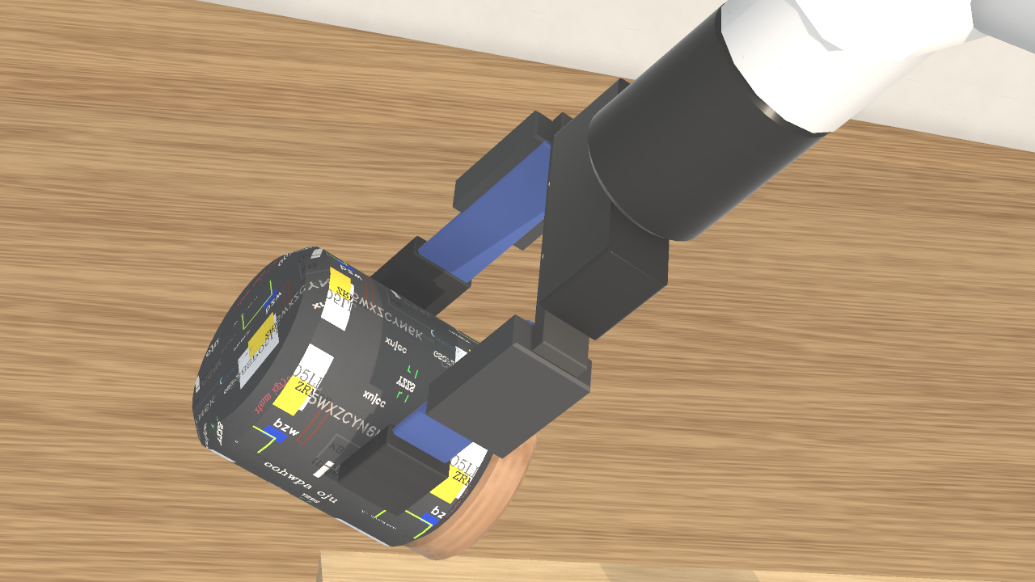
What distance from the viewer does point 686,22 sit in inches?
154.47

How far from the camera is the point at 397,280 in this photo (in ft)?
2.863

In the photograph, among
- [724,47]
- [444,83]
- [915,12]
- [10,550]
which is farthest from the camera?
[444,83]

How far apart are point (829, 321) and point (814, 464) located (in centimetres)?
36.5

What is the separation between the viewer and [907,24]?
66.9 cm

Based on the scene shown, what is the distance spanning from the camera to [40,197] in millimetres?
3380

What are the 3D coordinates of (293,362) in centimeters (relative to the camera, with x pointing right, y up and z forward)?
(-7.4, -2.4, 80.8)

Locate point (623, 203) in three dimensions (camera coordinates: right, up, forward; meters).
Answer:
(0.033, 0.027, 0.751)

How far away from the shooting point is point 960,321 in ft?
11.373

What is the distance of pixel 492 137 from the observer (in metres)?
3.737

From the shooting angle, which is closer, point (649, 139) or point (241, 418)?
point (649, 139)

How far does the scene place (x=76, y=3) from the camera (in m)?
3.918

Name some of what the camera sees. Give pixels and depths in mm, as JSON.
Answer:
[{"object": "jar", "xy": [338, 390], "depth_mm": 814}]

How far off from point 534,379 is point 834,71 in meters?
0.139

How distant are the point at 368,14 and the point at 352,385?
3.203m

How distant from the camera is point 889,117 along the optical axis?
3.971 metres

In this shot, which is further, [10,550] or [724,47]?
[10,550]

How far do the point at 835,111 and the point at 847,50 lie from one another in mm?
34
